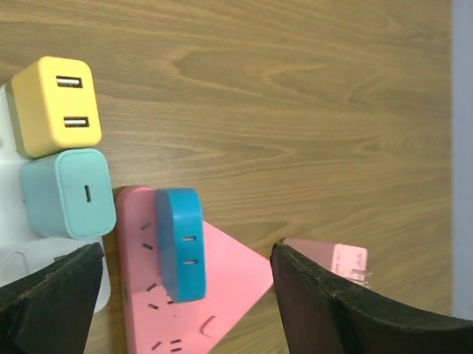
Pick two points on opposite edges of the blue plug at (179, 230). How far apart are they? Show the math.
Real size ≈ 6.2 cm
Opposite edges: (178, 188), (183, 302)
Size in pixels = √((183 - 178)² + (302 - 188)²) = 114 px
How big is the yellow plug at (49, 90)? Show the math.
Real size ≈ 4.0 cm
Opposite edges: (43, 57), (62, 150)
Size in pixels = √((62 - 43)² + (150 - 57)²) = 95 px
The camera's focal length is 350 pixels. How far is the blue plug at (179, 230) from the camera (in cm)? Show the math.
Distance from the camera = focal length · real size / size in pixels = 350 · 6.2 / 114 = 19.0 cm
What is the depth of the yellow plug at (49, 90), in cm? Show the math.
Distance from the camera = focal length · real size / size in pixels = 350 · 4.0 / 95 = 14.7 cm
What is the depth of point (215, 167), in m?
0.301
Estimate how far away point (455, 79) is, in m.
0.591
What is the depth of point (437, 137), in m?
0.554
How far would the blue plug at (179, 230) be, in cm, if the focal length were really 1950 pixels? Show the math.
Distance from the camera = focal length · real size / size in pixels = 1950 · 6.2 / 114 = 106.1 cm
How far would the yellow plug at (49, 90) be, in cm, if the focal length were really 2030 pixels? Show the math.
Distance from the camera = focal length · real size / size in pixels = 2030 · 4.0 / 95 = 85.5 cm
